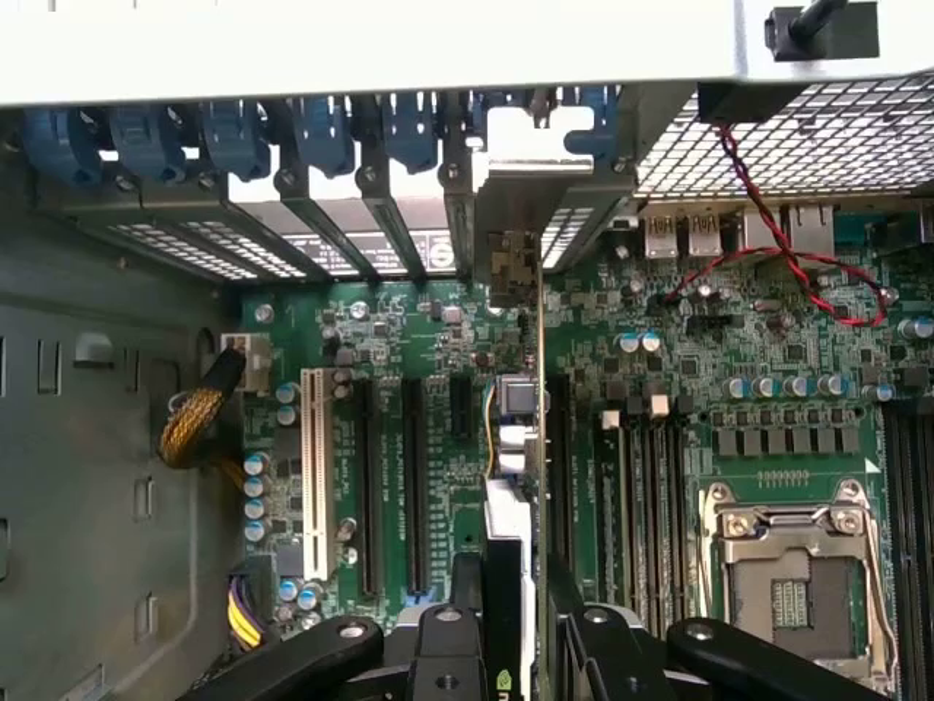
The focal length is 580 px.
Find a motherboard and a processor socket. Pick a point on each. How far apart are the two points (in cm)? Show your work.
Motherboard: at (686, 335), depth ≈ 24.6 cm
Processor socket: at (787, 583), depth ≈ 23.9 cm
Offset across the image ≈ 11.2 cm
Depth offset = 24.6 − 23.9 = 0.7 cm
Straight-line distance = √(offset across the image² + depth offset²) = √(11.2² + 0.7²) = 11.2 cm
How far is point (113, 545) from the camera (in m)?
0.170
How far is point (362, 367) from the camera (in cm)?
24.9
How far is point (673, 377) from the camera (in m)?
0.246
